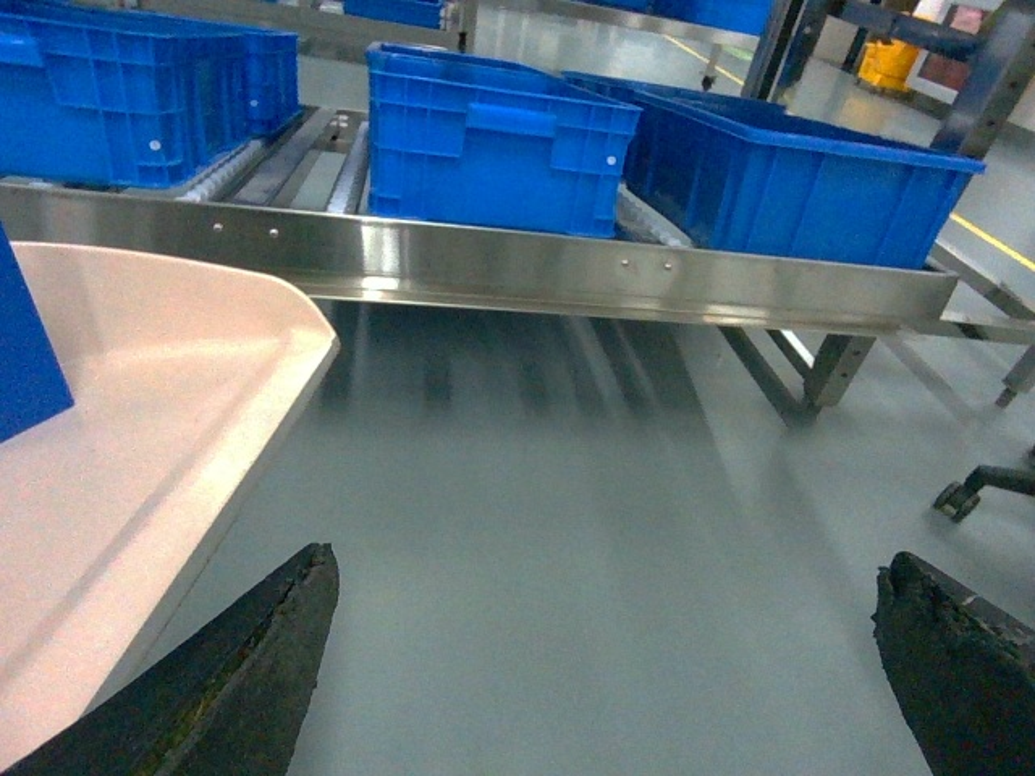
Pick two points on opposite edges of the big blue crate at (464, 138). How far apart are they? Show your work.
Physical size ~ 31.4 cm
Edge pixels: (371, 128), (623, 155)
Size in pixels = sqrt((623 - 371)**2 + (155 - 128)**2) = 253 px
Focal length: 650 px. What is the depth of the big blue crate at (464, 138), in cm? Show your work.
Distance = focal length * physical size / size in pixels = 650 * 31.4 / 253 = 80.7 cm
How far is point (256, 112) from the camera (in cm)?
119.1
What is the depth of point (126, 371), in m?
0.271
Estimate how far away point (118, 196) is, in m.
0.635
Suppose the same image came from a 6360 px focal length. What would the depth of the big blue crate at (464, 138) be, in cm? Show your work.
Distance = focal length * physical size / size in pixels = 6360 * 31.4 / 253 = 789.3 cm
